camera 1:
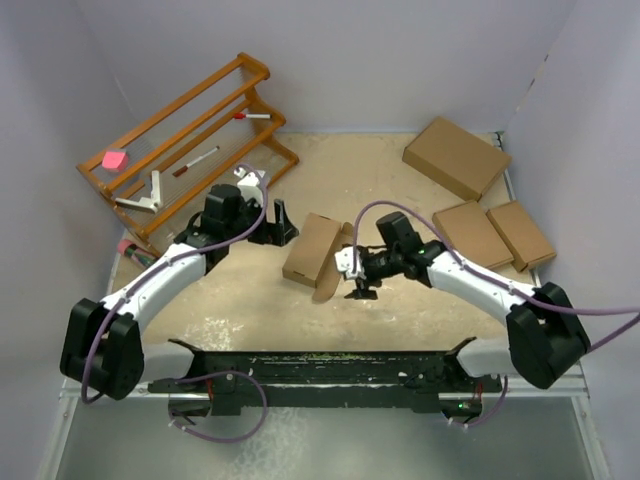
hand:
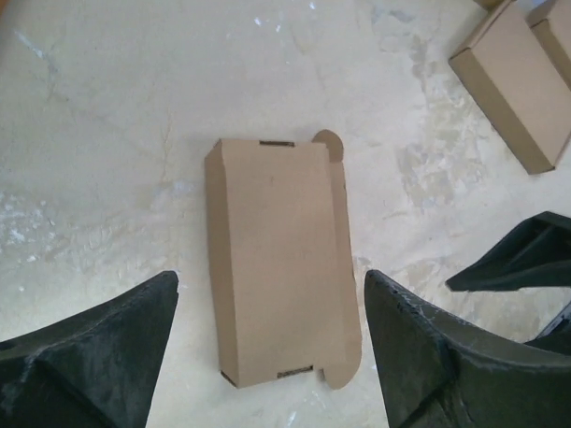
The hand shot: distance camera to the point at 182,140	31 centimeters.
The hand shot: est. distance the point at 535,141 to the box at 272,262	41 centimeters.
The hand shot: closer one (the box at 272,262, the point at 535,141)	The box at 272,262.
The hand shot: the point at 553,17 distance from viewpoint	48 centimeters.
